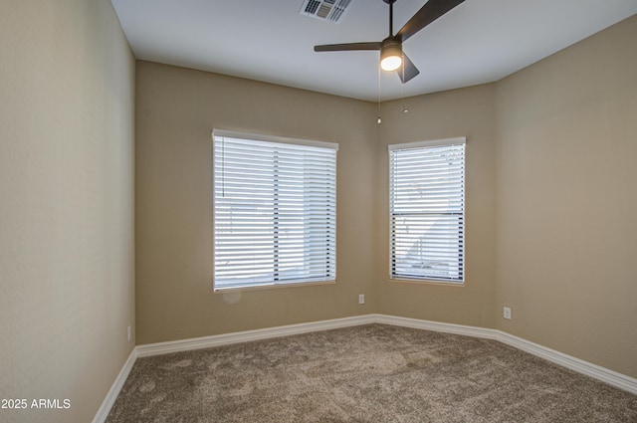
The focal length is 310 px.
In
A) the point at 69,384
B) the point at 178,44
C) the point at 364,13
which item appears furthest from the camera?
the point at 178,44

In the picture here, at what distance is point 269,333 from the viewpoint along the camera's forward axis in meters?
3.47

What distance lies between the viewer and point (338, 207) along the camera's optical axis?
12.7 feet

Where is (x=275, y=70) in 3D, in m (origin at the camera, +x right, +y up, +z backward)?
(-0.45, 1.47, -3.24)

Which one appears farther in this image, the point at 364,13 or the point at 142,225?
the point at 142,225

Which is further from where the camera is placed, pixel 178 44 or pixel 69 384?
pixel 178 44

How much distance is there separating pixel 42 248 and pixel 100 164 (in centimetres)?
87

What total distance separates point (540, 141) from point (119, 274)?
157 inches

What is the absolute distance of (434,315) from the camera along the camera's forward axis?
3744 millimetres

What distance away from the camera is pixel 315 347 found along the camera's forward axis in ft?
10.6

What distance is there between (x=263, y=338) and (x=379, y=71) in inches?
123

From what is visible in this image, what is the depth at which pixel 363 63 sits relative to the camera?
10.2ft

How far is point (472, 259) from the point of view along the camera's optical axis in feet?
11.8

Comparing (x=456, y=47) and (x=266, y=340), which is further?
(x=266, y=340)

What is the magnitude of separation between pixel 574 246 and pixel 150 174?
13.1 ft

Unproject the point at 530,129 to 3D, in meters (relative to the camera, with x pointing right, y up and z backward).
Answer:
(2.16, 0.83, -3.17)

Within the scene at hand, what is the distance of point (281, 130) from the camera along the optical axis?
3.57 m

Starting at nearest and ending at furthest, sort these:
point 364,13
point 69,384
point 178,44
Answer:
point 69,384
point 364,13
point 178,44

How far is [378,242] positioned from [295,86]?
85.8 inches

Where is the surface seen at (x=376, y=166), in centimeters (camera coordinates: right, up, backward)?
(76, 59, -409)

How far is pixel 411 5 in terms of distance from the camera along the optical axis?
87.7 inches

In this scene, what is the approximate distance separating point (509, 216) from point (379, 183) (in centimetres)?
150

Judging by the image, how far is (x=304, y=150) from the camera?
371 cm
